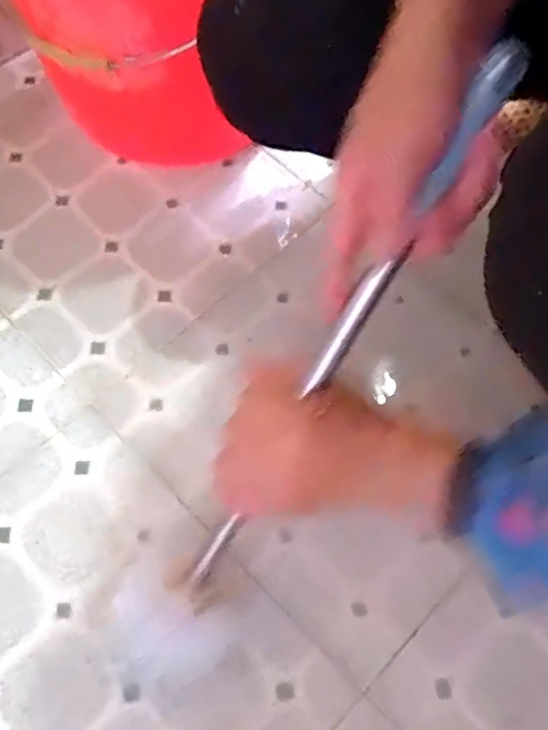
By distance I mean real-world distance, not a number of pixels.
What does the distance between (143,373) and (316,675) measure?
0.863ft

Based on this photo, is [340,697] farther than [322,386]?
Yes

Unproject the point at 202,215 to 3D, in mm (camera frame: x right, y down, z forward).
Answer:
(-66, -138, 576)

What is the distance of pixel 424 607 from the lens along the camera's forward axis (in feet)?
1.415

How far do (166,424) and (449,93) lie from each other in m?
0.313

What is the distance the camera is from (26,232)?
550 millimetres

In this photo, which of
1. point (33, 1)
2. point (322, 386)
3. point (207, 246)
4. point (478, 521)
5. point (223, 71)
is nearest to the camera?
point (478, 521)

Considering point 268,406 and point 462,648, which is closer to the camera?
point 268,406

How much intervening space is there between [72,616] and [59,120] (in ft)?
1.579

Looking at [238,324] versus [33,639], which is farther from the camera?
[238,324]

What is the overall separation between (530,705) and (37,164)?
59.7 cm

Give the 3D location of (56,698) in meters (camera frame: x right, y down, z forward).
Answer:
(-0.144, 0.222, 0.401)

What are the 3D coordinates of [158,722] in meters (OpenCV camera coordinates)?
(-0.077, 0.236, 0.399)

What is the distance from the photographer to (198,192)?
58.7 cm

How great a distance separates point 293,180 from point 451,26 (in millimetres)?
327

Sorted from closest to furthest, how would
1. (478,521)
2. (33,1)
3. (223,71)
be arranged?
1. (478,521)
2. (223,71)
3. (33,1)

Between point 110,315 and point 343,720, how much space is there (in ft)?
1.174

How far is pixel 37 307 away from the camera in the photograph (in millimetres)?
527

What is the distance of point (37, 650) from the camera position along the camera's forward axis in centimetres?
41.2

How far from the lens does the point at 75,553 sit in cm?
44.0

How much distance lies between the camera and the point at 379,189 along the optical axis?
0.981 ft

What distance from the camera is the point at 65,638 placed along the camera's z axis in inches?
16.42

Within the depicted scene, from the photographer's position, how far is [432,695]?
40.9cm
